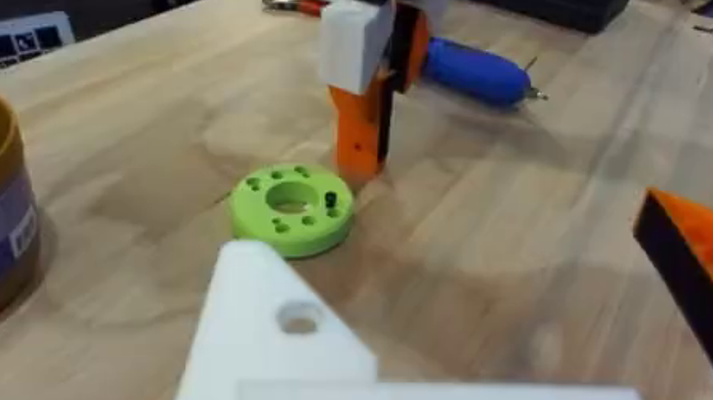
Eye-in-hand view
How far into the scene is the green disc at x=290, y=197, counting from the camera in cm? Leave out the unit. 43.9
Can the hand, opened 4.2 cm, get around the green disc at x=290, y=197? no
